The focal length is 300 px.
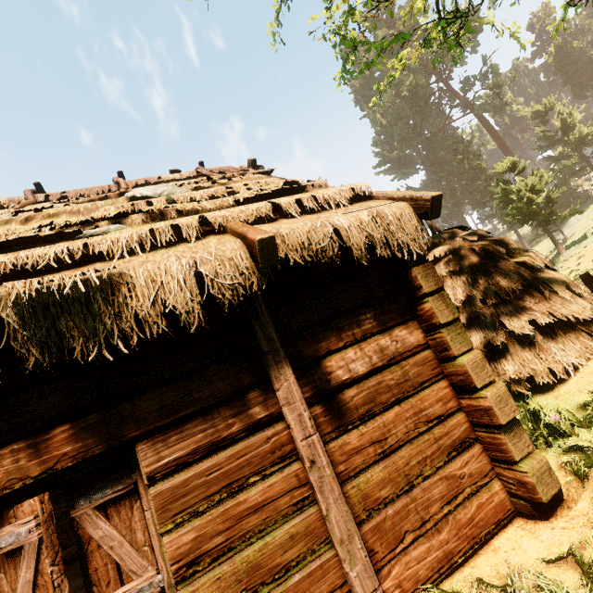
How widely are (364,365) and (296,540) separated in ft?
5.41

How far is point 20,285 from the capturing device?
2.13m

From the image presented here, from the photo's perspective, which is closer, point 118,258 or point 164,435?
point 164,435

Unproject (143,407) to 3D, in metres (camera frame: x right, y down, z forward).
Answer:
(-1.29, 0.93, 2.50)

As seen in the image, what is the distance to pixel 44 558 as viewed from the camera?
2.03 meters

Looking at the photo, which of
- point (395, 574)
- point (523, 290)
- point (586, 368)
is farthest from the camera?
point (523, 290)

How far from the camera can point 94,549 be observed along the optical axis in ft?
7.44

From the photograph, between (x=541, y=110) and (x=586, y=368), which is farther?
(x=541, y=110)

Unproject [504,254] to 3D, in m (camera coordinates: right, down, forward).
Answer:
(3.59, -0.73, 5.11)

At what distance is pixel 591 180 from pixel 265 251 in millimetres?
74772

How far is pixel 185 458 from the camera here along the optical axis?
97.7 inches

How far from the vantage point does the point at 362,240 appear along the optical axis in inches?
126

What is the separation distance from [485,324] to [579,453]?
6.59 feet

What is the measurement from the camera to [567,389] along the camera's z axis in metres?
4.04

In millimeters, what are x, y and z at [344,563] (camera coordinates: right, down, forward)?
(395, 2215, 2457)

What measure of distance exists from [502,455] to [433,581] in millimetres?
1326

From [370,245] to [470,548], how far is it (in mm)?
3256

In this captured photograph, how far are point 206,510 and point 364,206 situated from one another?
11.6 ft

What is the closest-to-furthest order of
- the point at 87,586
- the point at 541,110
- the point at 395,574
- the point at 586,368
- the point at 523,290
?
1. the point at 87,586
2. the point at 395,574
3. the point at 586,368
4. the point at 523,290
5. the point at 541,110

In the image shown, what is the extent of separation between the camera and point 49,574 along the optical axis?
2.00 m

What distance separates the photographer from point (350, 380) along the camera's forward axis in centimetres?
307

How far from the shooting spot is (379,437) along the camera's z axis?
116 inches

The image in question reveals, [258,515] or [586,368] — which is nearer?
[258,515]
